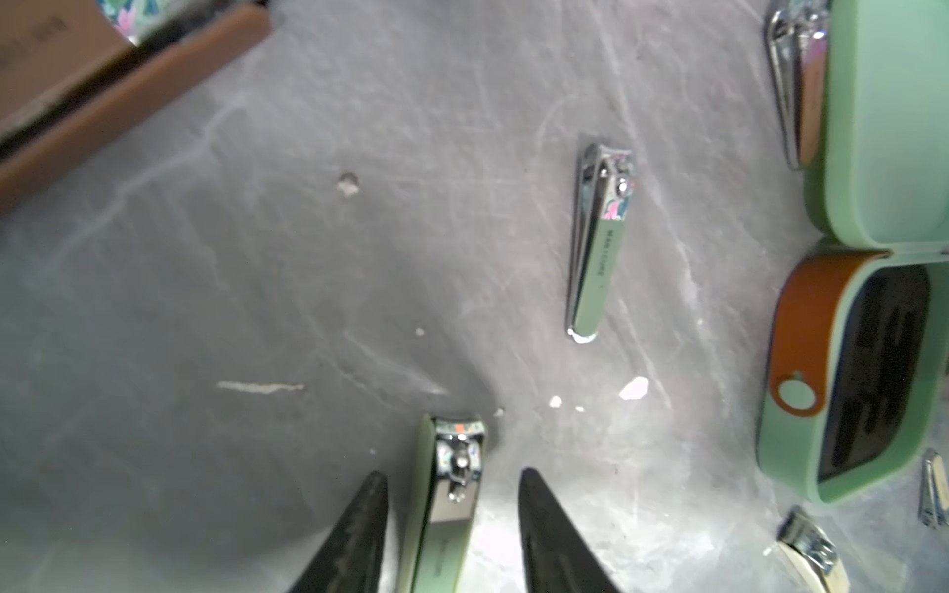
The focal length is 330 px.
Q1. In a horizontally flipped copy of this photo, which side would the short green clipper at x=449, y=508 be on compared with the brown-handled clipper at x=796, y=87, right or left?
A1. right

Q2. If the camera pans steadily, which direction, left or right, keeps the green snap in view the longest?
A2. right

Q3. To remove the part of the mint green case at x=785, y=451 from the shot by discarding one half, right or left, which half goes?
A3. right

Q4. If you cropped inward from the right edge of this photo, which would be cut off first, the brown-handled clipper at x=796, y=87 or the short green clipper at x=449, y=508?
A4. the brown-handled clipper

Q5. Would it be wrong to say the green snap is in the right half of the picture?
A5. no

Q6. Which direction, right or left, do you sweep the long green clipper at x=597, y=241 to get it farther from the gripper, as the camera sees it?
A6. right

